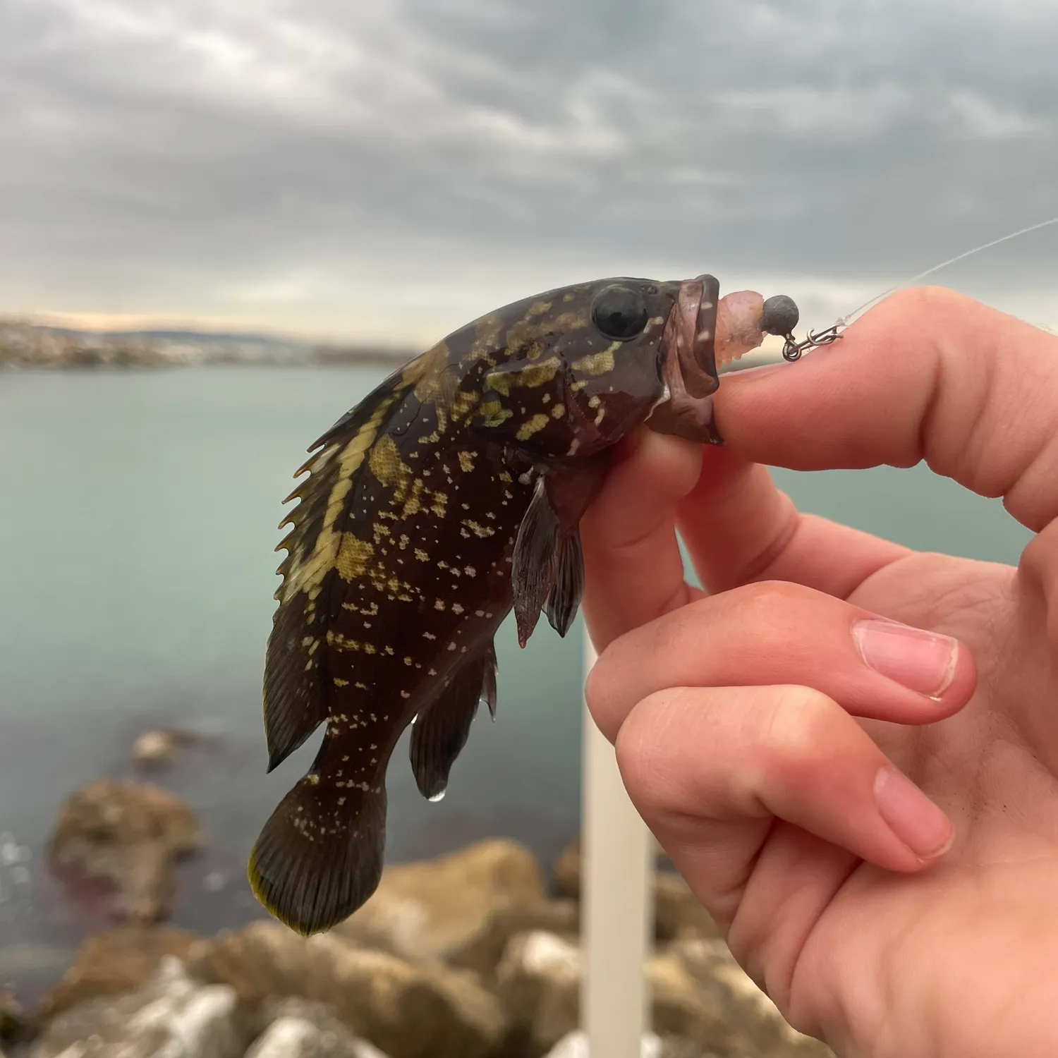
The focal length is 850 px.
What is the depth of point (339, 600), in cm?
67.5
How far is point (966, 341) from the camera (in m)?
0.628
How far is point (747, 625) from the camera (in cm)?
64.0
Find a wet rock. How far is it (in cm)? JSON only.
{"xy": [446, 901], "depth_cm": 199.5}
